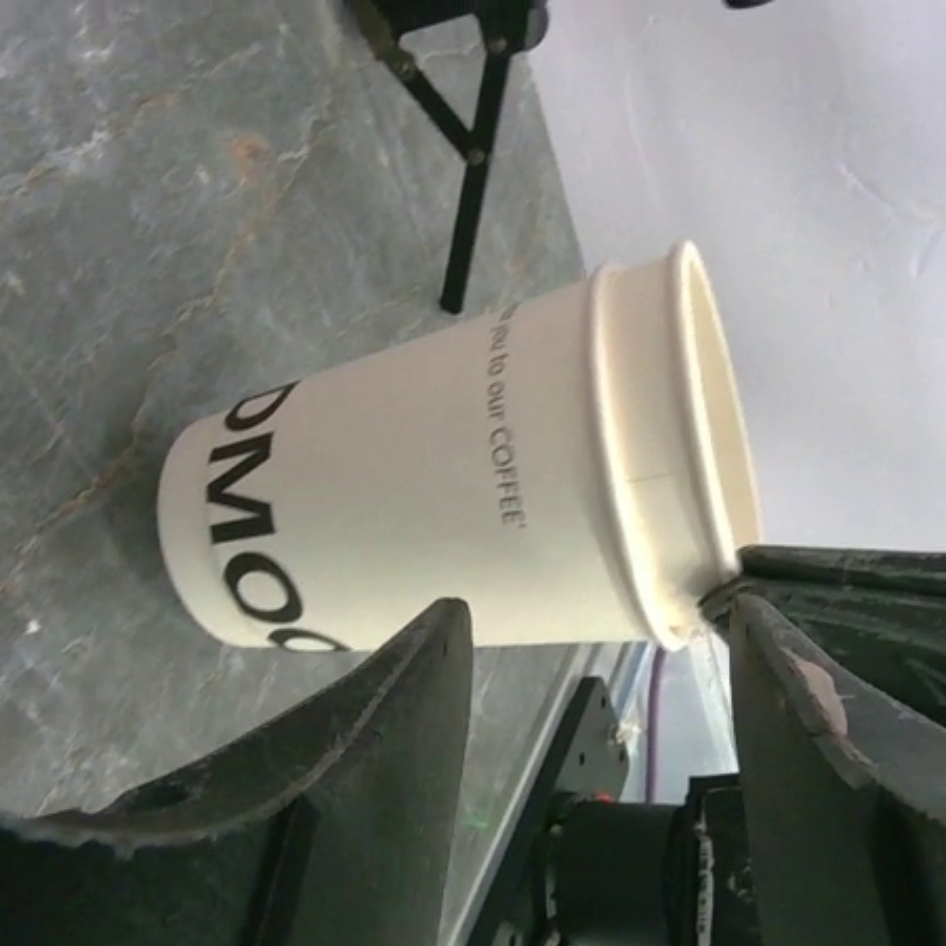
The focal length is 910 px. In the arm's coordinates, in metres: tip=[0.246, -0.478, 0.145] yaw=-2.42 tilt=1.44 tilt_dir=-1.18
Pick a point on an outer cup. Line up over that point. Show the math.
Outer cup: pixel (505, 467)
Spot straight below the gripper: (31, 670)
Error right in the image ≈ 0.011 m
Error up in the image ≈ 0.035 m
Image right, in the arm's axes = (cos(yaw), sin(yaw)) = (cos(-2.42), sin(-2.42)) = (-0.751, -0.661)
Image up, in the arm's axes = (-sin(yaw), cos(yaw)) = (0.661, -0.751)
Move = error right × image right + error up × image up = 0.011 × (-0.751, -0.661) + 0.035 × (0.661, -0.751) = (0.015, -0.034) m
Target = tip + move = (0.246, -0.478) + (0.015, -0.034) = (0.261, -0.512) m
Length of the move = √(0.015² + (-0.034)²) = 0.037 m
Already lined up (within 0.02 m)? 0.037 ≥ 0.02, so no
